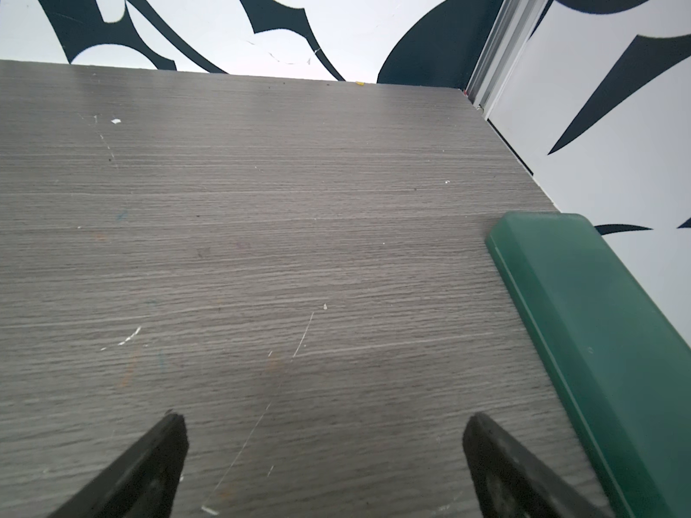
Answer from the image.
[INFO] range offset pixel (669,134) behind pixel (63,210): 0.072 meters
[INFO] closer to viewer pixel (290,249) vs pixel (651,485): Pixel (651,485)
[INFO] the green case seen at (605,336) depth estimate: 0.169 meters
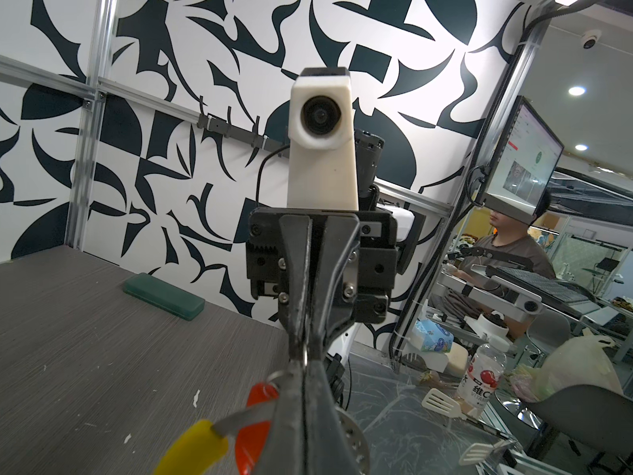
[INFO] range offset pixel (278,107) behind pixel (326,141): 0.553 meters
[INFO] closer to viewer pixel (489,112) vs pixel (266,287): Pixel (266,287)
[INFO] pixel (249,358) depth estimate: 0.607 meters
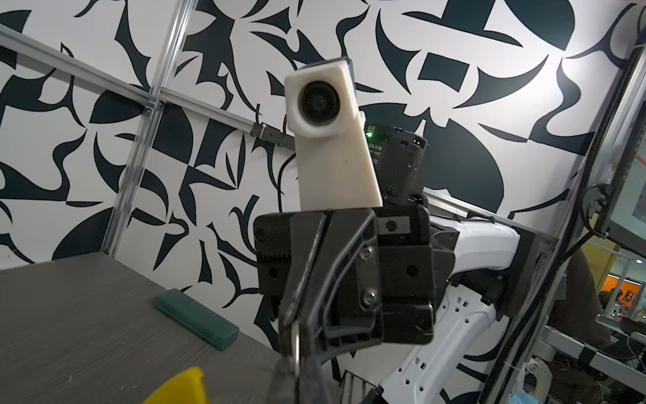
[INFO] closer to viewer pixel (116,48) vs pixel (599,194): Pixel (599,194)
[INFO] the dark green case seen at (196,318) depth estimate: 0.644 meters
